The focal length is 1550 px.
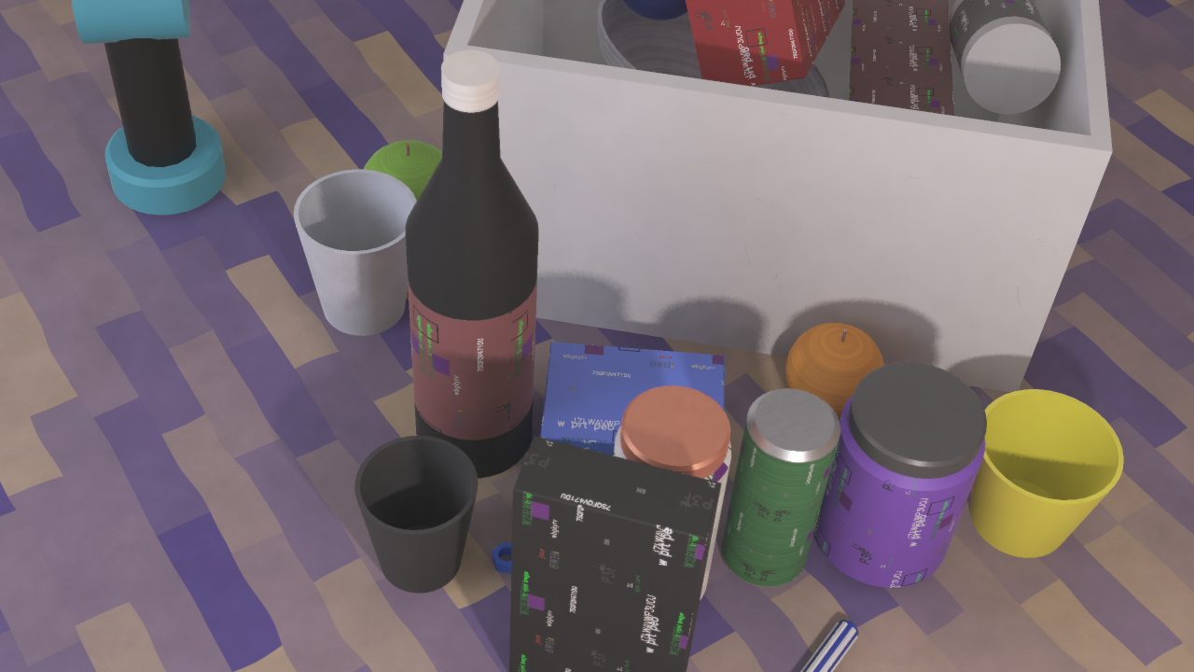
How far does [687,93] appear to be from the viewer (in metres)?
0.927

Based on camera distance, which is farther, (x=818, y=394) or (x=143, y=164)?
(x=143, y=164)

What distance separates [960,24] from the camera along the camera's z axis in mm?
1054

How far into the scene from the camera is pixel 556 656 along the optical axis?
2.865 ft

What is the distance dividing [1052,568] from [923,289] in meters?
0.195

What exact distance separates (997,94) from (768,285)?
19.5 centimetres

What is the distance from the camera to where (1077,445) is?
0.978 metres

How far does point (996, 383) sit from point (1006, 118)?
0.843 feet

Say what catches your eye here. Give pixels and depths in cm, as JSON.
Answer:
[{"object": "can", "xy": [779, 485], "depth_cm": 87.2}, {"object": "bottle", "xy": [1004, 53], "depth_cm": 100.6}]

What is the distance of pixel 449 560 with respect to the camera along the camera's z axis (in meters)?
0.916

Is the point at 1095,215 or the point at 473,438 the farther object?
the point at 1095,215

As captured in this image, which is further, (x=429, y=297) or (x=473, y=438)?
(x=473, y=438)

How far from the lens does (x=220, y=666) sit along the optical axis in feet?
2.943

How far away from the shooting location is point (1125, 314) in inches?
44.35

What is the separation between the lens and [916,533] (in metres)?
0.908

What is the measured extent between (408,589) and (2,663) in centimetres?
23.5

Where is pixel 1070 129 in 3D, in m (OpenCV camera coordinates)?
(0.298, -0.130, 0.975)

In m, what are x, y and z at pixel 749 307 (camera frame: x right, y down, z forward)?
(0.103, -0.019, 1.051)
